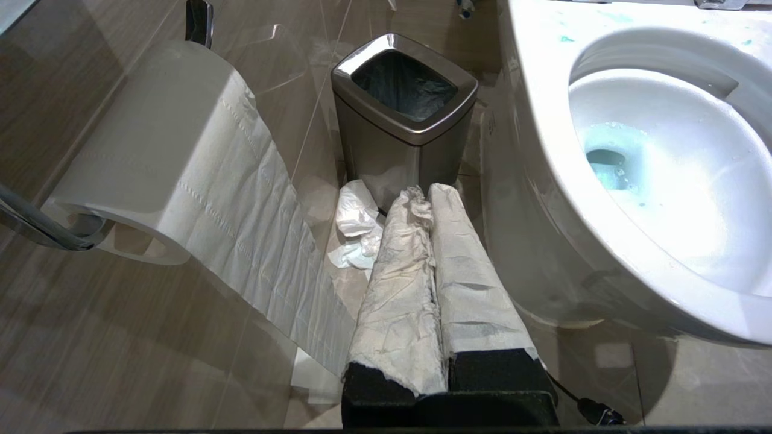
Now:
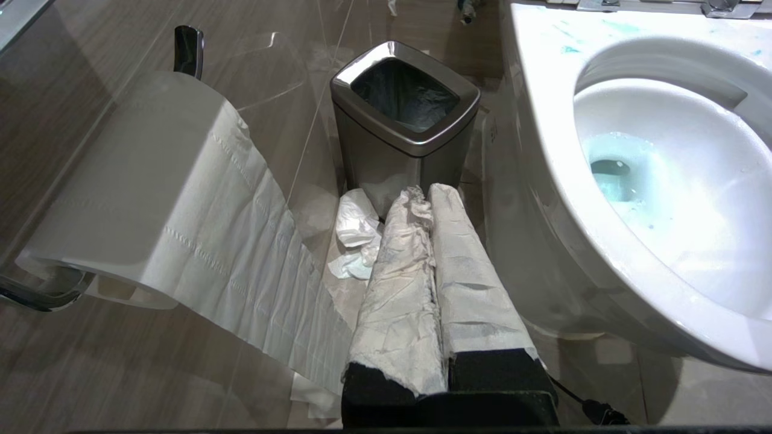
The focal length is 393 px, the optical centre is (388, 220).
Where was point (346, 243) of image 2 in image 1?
[346, 233]
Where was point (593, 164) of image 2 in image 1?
[589, 153]
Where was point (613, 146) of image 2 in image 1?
[608, 136]
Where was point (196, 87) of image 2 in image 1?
[207, 55]
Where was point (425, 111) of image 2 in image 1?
[424, 103]
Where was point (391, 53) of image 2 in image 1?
[390, 45]
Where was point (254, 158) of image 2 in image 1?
[260, 129]
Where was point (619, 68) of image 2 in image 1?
[614, 58]
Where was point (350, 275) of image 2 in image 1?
[349, 264]
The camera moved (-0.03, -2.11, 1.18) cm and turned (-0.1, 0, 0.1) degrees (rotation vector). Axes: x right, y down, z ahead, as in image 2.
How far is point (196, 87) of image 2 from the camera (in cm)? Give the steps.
Same point in image 1: (207, 55)
Lens distortion: small
With the camera's turn undone = (207, 55) rotated by (0.1, 0, -0.1) degrees = (207, 55)
Shift in y = 55 - 87 = -32 px
Pixels from centre = 55 - 220 = -165 px
Depth = (focal length * move down - pixels from centre * move ahead) / shift = (393 * (-2.11) - (-165) * 1.18) / (-32) = (-829.23 - (-194.7)) / (-32) = -634.53 / (-32) = 19.8 cm
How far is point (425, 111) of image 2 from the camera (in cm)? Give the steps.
Same point in image 1: (424, 103)
Lens distortion: small
With the camera's turn undone = (424, 103) rotated by (0.1, 0, -0.1) degrees = (424, 102)
Shift in y = 102 - 111 = -9 px, too small to triangulate
Depth ≈ 73.7 cm
